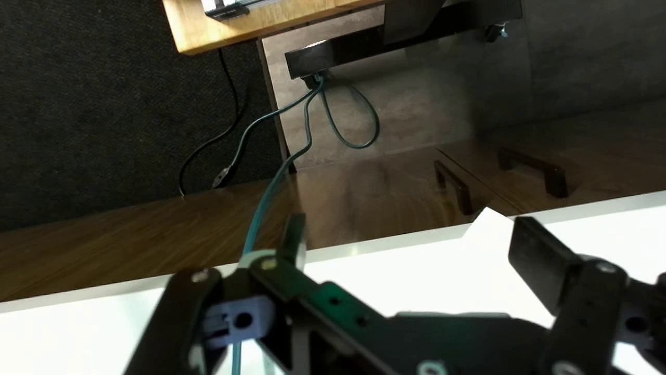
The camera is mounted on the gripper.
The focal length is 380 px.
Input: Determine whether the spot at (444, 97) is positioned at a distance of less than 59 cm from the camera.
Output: No
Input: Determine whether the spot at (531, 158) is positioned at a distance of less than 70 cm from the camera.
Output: Yes
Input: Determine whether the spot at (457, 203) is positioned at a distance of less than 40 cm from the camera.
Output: No
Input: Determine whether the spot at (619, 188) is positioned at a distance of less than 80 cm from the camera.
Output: Yes
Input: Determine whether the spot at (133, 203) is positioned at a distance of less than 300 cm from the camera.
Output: Yes
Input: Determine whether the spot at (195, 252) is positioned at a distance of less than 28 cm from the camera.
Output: No
